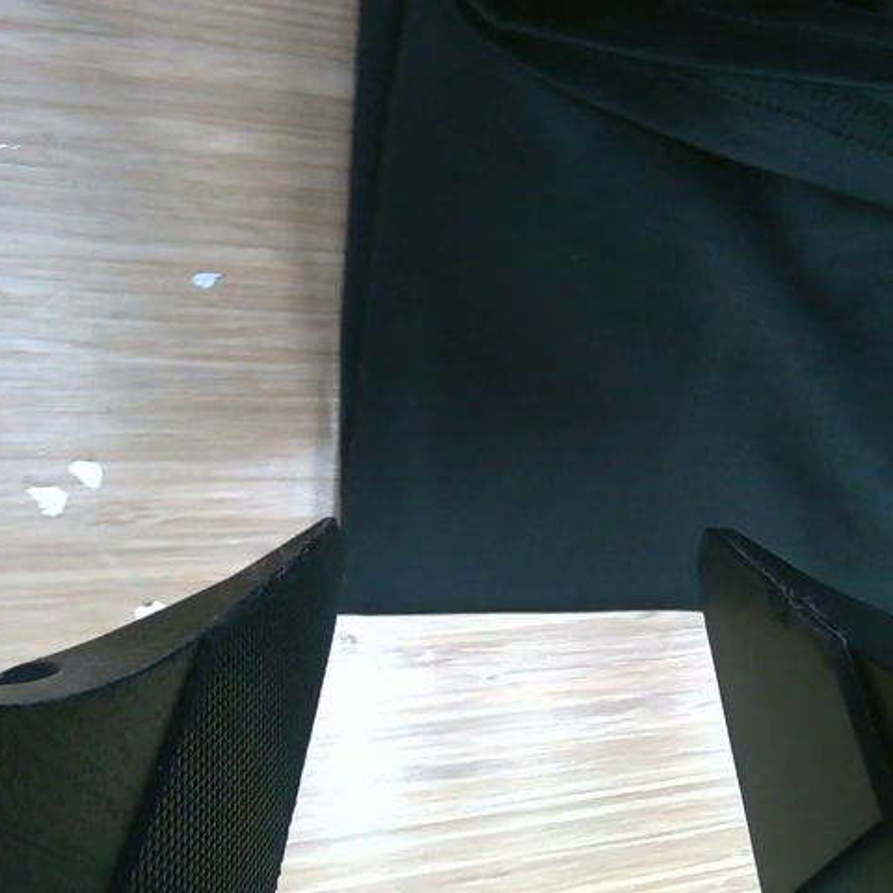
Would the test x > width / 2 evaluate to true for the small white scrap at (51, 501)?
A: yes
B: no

B

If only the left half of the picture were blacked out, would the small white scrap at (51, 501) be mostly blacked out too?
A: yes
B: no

A

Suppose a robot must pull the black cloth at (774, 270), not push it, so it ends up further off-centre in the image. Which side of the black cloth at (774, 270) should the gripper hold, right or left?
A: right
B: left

A

